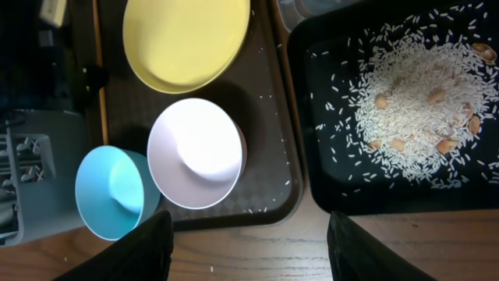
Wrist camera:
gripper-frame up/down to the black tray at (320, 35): up: 61 mm
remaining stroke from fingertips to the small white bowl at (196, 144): 214 mm
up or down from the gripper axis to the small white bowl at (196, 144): down
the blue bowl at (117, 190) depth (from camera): 367 mm
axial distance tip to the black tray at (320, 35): 208 mm
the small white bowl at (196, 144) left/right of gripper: left
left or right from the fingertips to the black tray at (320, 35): right
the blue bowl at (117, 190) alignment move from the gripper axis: left: 191 mm / down: 148 mm
